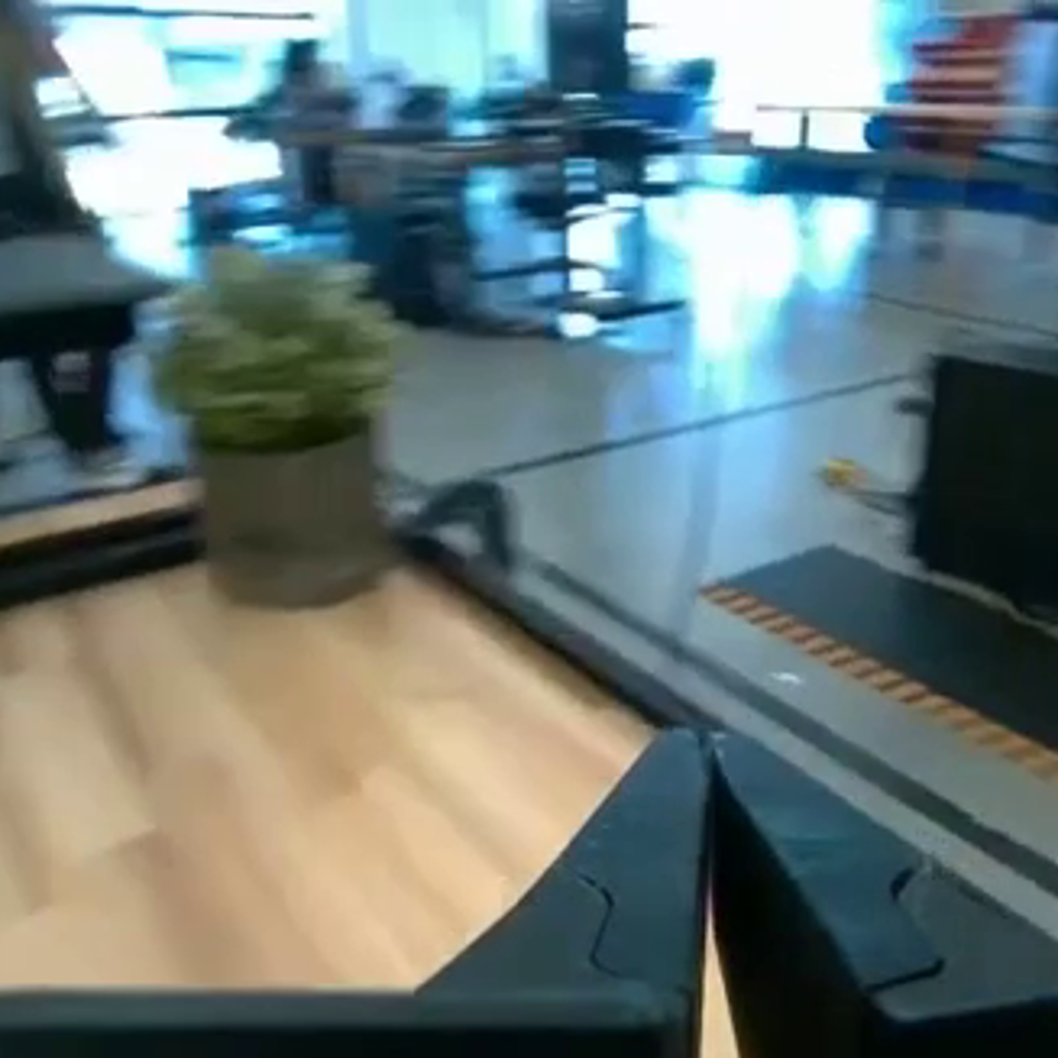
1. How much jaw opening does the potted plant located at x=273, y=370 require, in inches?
4.6 in, roughly.
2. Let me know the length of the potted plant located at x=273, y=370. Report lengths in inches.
9.1 in.
